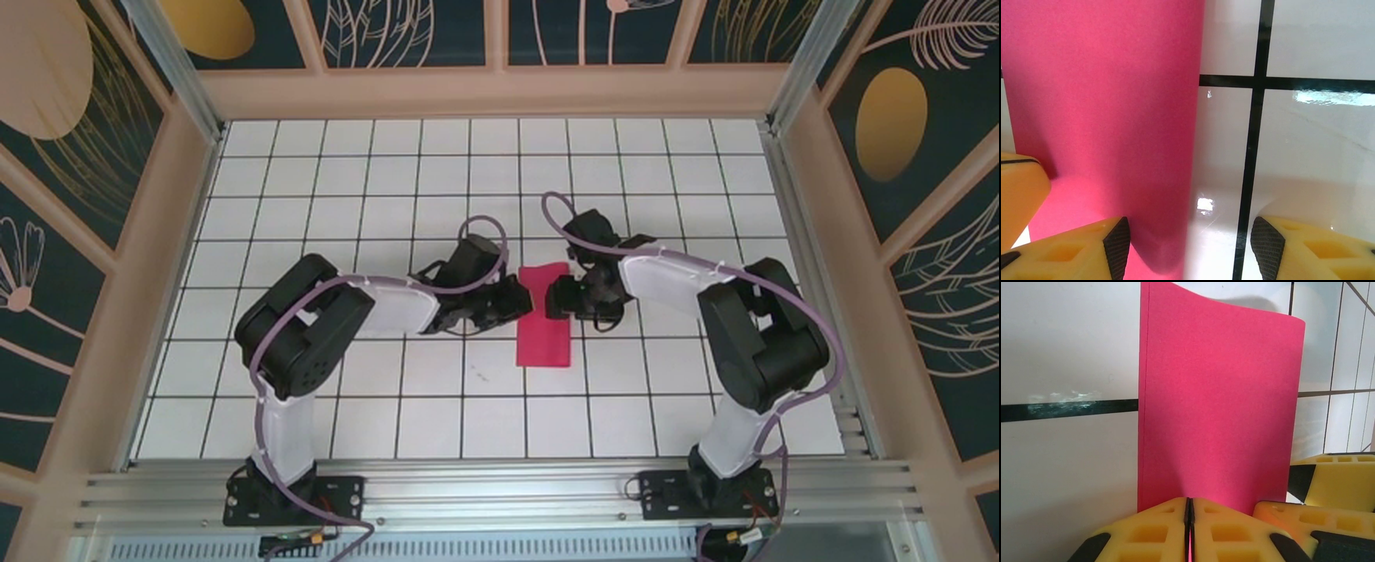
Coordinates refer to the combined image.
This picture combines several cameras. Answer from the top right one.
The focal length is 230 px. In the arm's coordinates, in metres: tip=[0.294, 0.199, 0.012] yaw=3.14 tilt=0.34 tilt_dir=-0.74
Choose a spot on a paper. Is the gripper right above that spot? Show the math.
Paper: at (1106, 99)
Where the gripper would land: (1195, 221)
Gap right in the image ≈ -0.032 m
Gap up in the image ≈ 0.051 m
Image right, in the arm's axes = (cos(yaw), sin(yaw)) = (cos(3.14), sin(3.14)) = (-1.000, 0.002)
Image up, in the arm's axes = (-sin(yaw), cos(yaw)) = (-0.002, -1.000)
Move = gap right × image right + gap up × image up = -0.032 × (-1.000, 0.002) + 0.051 × (-0.002, -1.000) = (0.032, -0.051) m
Goal = tip + move = (0.294, 0.199) + (0.032, -0.051) = (0.326, 0.148) m
Length of the move = √(0.032² + (-0.051)²) = 0.060 m
Lined up (within 0.02 m)? 0.060 ≥ 0.02, so no
